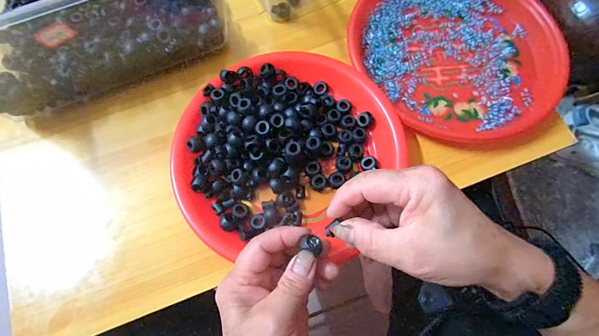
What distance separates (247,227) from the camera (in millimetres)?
325

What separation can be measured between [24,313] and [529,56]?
61.6 centimetres

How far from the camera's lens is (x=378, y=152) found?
1.157ft

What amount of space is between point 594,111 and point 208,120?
0.92 metres

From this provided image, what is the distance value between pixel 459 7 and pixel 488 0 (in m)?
0.04

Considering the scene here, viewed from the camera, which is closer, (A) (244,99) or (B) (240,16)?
(A) (244,99)

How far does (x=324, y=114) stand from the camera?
0.36 meters

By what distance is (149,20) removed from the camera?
0.37 metres

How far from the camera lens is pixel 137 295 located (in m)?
0.32

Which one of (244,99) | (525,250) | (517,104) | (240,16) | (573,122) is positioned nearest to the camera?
(525,250)

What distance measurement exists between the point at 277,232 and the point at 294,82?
0.19m

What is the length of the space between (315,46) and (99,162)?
0.30 meters

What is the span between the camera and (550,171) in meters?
0.81

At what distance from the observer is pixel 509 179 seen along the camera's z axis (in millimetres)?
823

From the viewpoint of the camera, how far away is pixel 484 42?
41.2 cm

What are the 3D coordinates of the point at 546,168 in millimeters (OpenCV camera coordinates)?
(586, 2, 817)

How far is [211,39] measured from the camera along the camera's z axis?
377 mm

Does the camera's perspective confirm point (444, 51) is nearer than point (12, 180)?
No

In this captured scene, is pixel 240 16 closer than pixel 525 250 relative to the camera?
No

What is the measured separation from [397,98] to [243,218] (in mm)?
217

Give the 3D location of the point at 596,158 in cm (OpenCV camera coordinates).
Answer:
(68.8, -2.2, 79.9)

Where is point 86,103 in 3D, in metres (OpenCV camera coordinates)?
(-0.255, -0.077, 0.395)

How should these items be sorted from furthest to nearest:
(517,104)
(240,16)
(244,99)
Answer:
(240,16) → (517,104) → (244,99)
